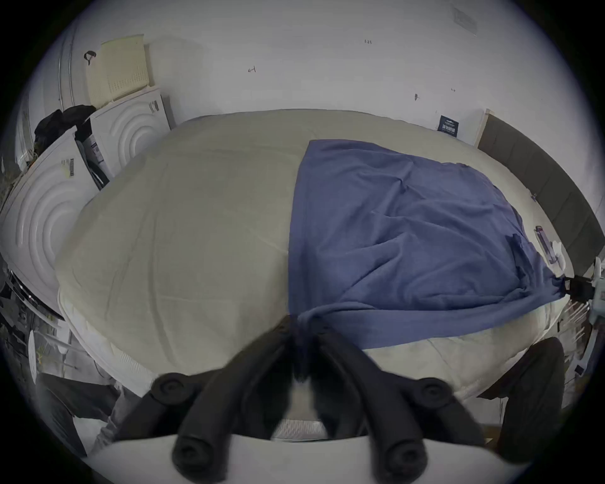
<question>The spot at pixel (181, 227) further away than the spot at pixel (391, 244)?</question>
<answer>yep</answer>
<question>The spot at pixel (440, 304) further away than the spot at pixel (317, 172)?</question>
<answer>nope</answer>
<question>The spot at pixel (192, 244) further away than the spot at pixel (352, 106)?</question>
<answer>nope</answer>
